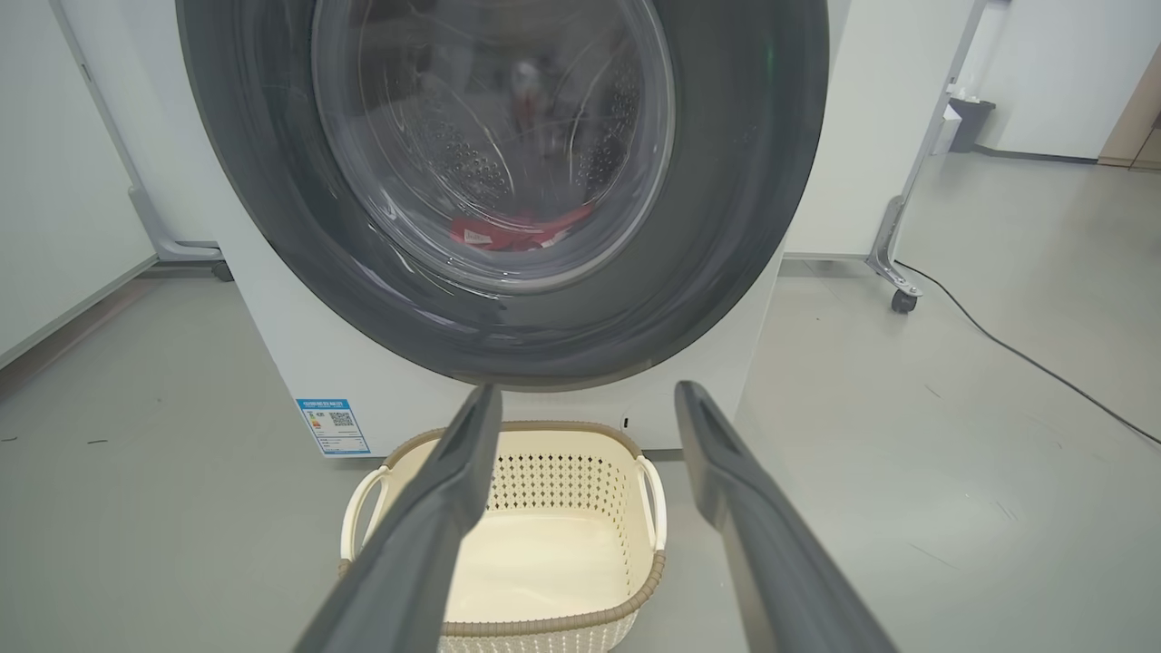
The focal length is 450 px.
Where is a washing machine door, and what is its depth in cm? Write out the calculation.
Location: (743, 228)
Opposite edges: (237, 195), (801, 195)
Size in pixels = 801 - 237 = 564 px
Real size: about 42.1 cm
Depth = focal length * real size / size in pixels = 450 * 42.1 / 564 = 33.6 cm
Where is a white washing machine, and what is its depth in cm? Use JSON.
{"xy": [298, 363], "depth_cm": 46.4}
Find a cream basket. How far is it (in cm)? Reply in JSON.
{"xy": [552, 621], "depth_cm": 31.5}
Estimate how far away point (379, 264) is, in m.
0.38
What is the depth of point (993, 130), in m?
2.31
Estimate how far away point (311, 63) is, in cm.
33.0
